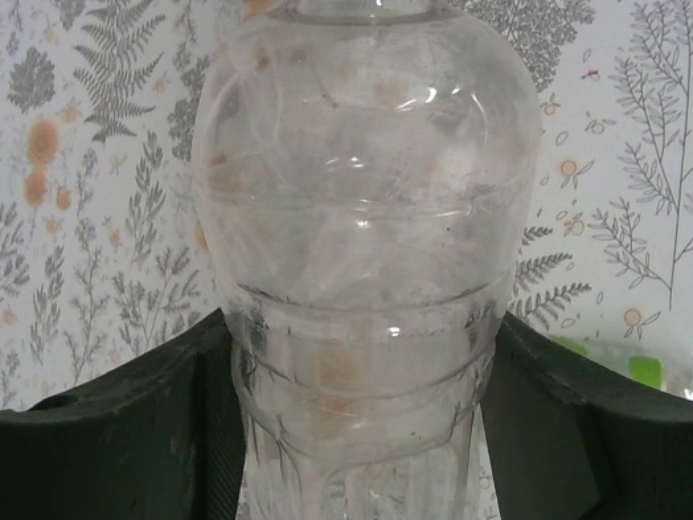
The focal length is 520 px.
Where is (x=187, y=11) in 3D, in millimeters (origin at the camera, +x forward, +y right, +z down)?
(395, -124, -193)

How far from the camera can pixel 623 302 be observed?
0.915ft

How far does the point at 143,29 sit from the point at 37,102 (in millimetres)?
132

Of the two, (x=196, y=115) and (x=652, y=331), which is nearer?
(x=652, y=331)

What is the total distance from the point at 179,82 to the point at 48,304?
0.230 m

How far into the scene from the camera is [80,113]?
443 millimetres

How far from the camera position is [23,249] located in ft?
1.555

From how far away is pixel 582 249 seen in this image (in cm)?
28.7

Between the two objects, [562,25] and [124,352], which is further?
[124,352]

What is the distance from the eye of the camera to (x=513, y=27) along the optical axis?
11.75 inches

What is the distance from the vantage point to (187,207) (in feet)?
1.305

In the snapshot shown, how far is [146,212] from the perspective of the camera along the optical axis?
0.414 metres

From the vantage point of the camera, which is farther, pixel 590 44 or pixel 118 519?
pixel 590 44

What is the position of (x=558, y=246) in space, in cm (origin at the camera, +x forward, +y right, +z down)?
(29.2, 12.1, -0.8)

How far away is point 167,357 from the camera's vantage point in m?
0.098

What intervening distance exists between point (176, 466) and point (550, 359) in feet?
0.223

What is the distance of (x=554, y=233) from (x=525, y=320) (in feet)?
0.175
